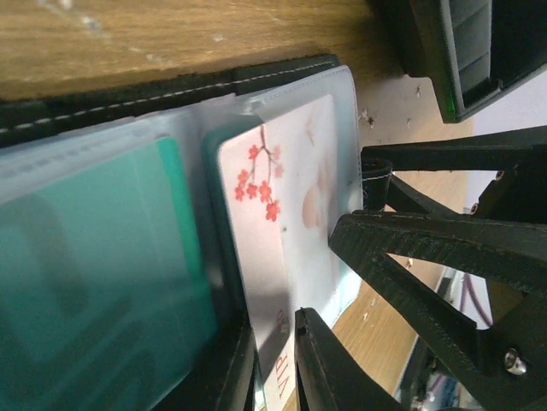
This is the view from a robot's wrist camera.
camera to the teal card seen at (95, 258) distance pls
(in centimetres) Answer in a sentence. The distance between the lens and the teal card seen at (95, 258) is 5.2 centimetres.
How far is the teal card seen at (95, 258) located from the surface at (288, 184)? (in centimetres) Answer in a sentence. The vector from the teal card seen at (95, 258) to the surface at (288, 184) has a length of 4.8 centimetres.
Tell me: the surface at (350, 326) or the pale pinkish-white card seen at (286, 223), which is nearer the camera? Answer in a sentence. Depth-wise, of the surface at (350, 326) and the pale pinkish-white card seen at (286, 223), the nearer is the pale pinkish-white card seen at (286, 223).
